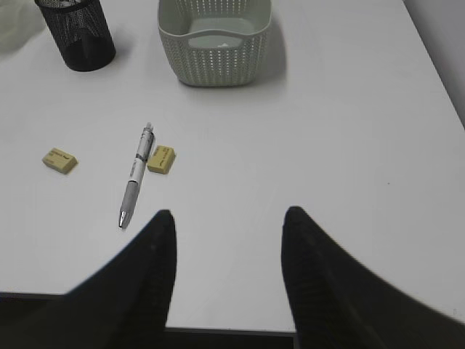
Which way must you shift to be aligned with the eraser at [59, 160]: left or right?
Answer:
Left
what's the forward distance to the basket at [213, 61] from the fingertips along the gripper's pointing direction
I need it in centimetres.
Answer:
36.3 centimetres
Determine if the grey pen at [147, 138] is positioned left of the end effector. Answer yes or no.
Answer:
Yes
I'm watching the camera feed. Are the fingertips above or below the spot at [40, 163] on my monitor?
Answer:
Below
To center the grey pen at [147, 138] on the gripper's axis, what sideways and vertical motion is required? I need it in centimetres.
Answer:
Left: 9.5 centimetres and down: 8.0 centimetres
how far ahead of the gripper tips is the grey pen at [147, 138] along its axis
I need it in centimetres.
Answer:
30.7 centimetres
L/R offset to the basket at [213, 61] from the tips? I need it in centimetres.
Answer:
Left: 1.4 centimetres
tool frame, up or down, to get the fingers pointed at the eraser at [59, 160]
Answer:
Down
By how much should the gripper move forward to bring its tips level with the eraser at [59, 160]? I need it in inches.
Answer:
11.0 inches
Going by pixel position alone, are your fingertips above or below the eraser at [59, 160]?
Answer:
Below
